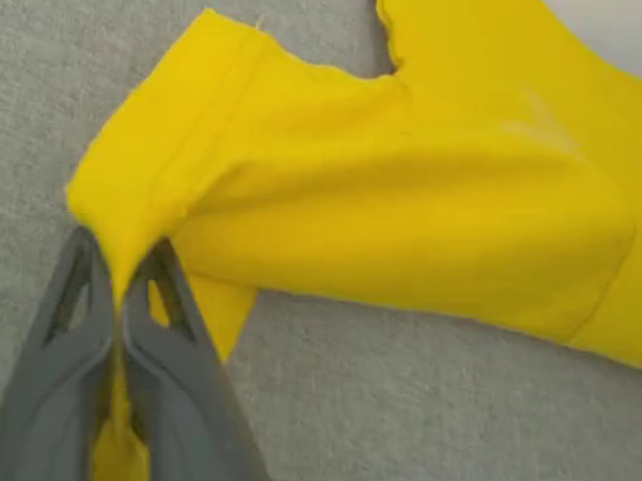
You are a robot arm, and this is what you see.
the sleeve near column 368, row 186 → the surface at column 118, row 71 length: 63 mm
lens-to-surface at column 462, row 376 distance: 198 mm
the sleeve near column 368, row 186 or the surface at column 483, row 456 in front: the sleeve near column 368, row 186
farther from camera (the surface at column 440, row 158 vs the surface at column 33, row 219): the surface at column 440, row 158
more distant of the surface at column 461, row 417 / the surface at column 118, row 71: the surface at column 461, row 417
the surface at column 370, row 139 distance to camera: 165 mm
